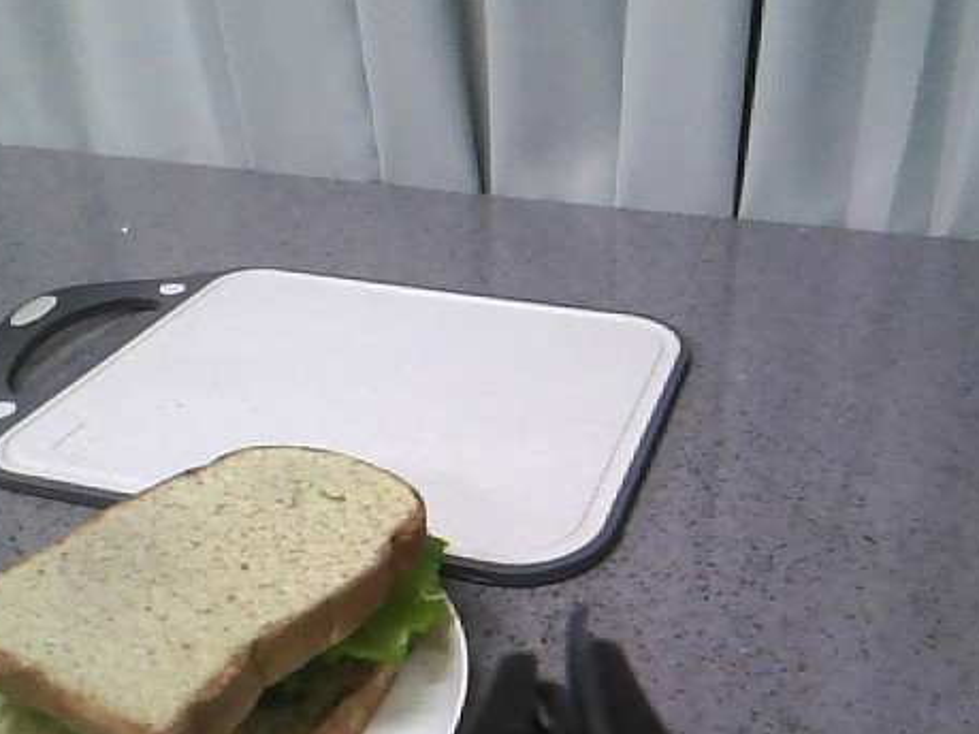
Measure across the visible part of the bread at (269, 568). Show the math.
Real span ≈ 13.8 cm
Edges: (31, 705), (411, 488)
Span in the image = √((411 - 31)² + (705 - 488)²) = 438 px
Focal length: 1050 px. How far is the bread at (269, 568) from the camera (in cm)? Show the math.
Depth = focal length · real span / span in the image = 1050 · 13.8 / 438 = 33.1 cm
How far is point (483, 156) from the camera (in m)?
0.811
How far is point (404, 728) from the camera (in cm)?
36.0
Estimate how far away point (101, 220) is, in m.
0.774
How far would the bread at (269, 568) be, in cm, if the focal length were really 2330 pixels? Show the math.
Depth = focal length · real span / span in the image = 2330 · 13.8 / 438 = 73.4 cm
